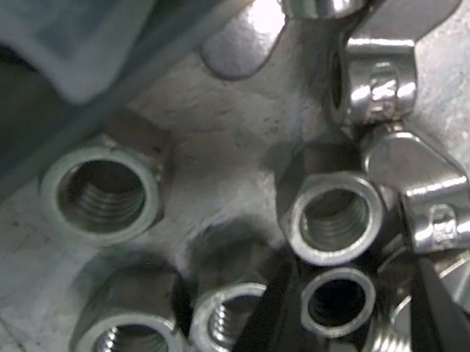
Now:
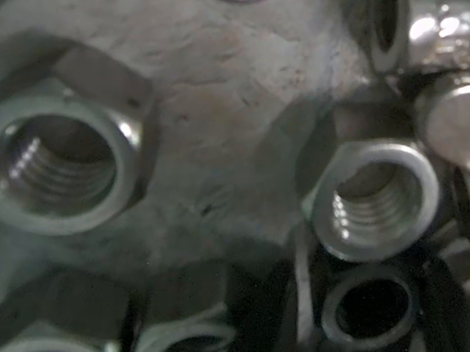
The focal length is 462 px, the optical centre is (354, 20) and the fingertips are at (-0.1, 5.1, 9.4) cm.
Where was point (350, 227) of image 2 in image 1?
[317, 239]
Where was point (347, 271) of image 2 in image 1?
[316, 272]
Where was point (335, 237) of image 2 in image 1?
[305, 246]
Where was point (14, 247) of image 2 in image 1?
[65, 258]
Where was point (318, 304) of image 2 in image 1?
[298, 295]
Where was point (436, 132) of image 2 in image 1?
[375, 167]
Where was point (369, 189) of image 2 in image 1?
[332, 210]
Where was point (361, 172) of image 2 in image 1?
[325, 197]
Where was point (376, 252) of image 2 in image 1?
[336, 257]
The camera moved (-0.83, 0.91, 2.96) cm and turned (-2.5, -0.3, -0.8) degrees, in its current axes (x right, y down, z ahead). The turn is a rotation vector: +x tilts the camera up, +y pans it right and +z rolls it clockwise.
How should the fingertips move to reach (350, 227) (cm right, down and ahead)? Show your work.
Match in image 1: (317, 239)
Lens distortion: small
Corrected for the turn = (317, 239) rotated by (2.5, 0.3, 0.8) degrees = (317, 214)
Parallax in x = 317 - 350 = -33 px
Pixels from centre = 317 - 354 = -37 px
Depth = (focal length * move right - pixels from centre * move ahead) / parallax = (462 * (-0.83) - (-37) * 2.96) / (-33) = (-383.46 - (-109.52)) / (-33) = -273.94 / (-33) = 8.3 cm
Right of the camera ≈ -0.1 cm
Down from the camera ≈ 3.5 cm
Offset = (right, down, depth) - fingertips = (-0.1, 3.5, 8.3) - (-0.1, 5.1, 9.4) = (0.0, -1.6, -1.1) cm
Between the fingers? no
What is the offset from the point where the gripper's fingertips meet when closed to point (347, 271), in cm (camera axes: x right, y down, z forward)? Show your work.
Match in image 1: (316, 272)
Lens distortion: small
Corrected for the turn = (316, 272) rotated by (2.5, 0.3, 0.8) degrees = (316, 246)
Parallax in x = 316 - 347 = -31 px
Pixels from centre = 316 - 354 = -38 px
Depth = (focal length * move right - pixels from centre * move ahead) / parallax = (462 * (-0.83) - (-38) * 2.96) / (-31) = (-383.46 - (-112.48)) / (-31) = -270.98 / (-31) = 8.7 cm
Right of the camera ≈ -0.1 cm
Down from the camera ≈ 4.4 cm
Offset = (right, down, depth) - fingertips = (-0.1, 4.4, 8.7) - (-0.1, 5.1, 9.4) = (0.0, -0.7, -0.7) cm
Between the fingers? yes
